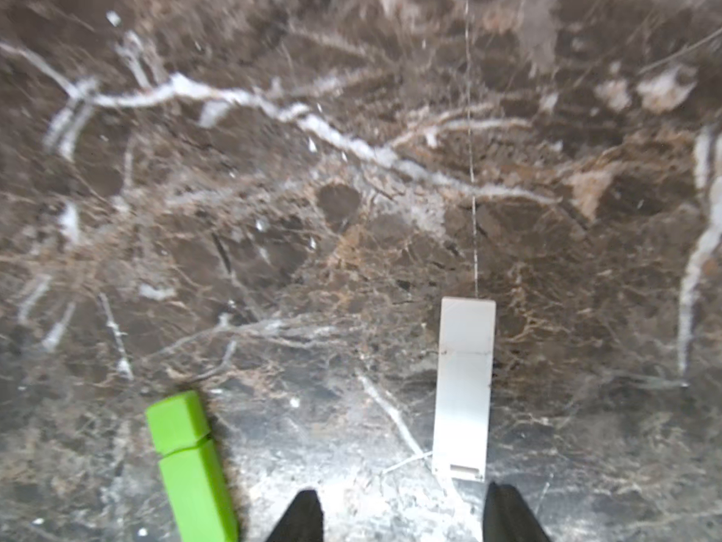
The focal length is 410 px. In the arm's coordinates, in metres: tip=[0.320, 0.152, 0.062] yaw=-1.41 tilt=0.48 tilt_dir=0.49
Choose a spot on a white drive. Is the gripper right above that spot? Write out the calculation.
White drive: pixel (464, 388)
Where the gripper would land: (429, 435)
Error right in the image ≈ 0.012 m
Error up in the image ≈ 0.015 m
Image right, in the arm's axes = (cos(yaw), sin(yaw)) = (cos(-1.41), sin(-1.41)) = (0.160, -0.987)
Image up, in the arm's axes = (-sin(yaw), cos(yaw)) = (0.987, 0.160)
Move = error right × image right + error up × image up = 0.012 × (0.160, -0.987) + 0.015 × (0.987, 0.160) = (0.017, -0.009) m
Goal = tip + move = (0.320, 0.152) + (0.017, -0.009) = (0.337, 0.143) m
Distance to move = √(0.017² + (-0.009)²) = 0.019 m
Lined up (within 0.02 m)? 0.019 < 0.02, so yes
